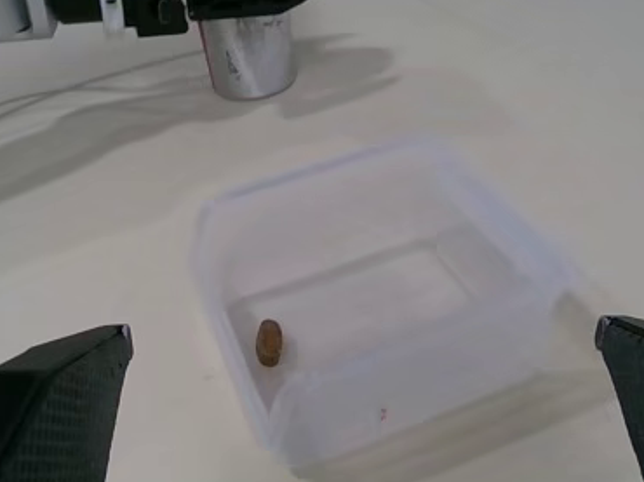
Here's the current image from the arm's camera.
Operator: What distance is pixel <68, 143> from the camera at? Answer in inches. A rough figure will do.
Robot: It's roughly 17 inches from the lens.
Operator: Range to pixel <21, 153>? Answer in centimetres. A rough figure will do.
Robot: Roughly 42 centimetres from the viewpoint.
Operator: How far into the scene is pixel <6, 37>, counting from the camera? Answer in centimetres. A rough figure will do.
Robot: The camera is 36 centimetres from pixel <6, 37>.
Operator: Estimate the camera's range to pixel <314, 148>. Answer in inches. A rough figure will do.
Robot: Estimated at 15 inches.
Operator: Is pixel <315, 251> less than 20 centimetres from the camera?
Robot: Nope.
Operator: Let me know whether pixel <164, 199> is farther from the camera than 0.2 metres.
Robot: Yep.
